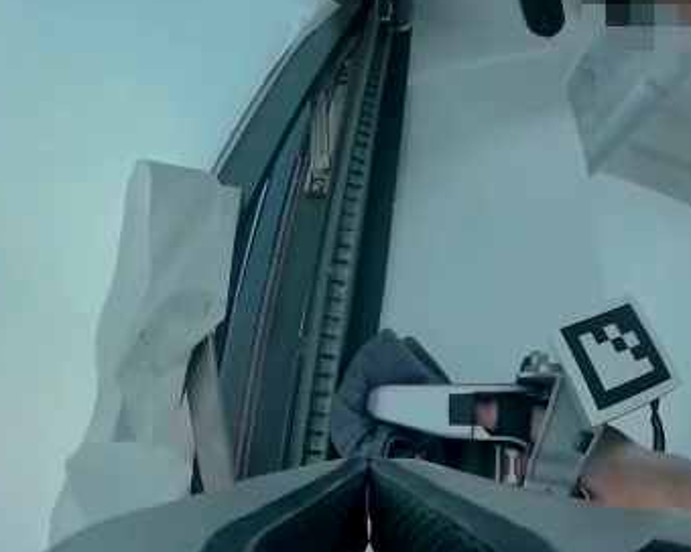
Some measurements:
- Tell me how far into the scene the surface at [446, 86] sits, measured from the camera. Answer in cm. No need to be exact. Leave out the unit.
= 39
- The surface at [127, 419] vs the surface at [405, 313]: is the first one farther from the camera? True or false?
= false
- hey which is further back, the surface at [202, 524] or the surface at [261, 201]
= surface at [261, 201]
- What depth does the camera see the surface at [275, 354] at? Answer in cm. No need to be exact. Leave out the unit.
= 25
- Distance of the surface at [494, 313] from camera < 70 centimetres? True or false?
= true
- Estimate how far the surface at [446, 86] lies from the surface at [202, 524] in the physical scene. Answer in cm. No need to be exact. Leave out the unit.
= 50
- Distance from the surface at [275, 354] to the surface at [127, 419]? Answer in cm. No need to be exact. Leave out the unit.
= 13
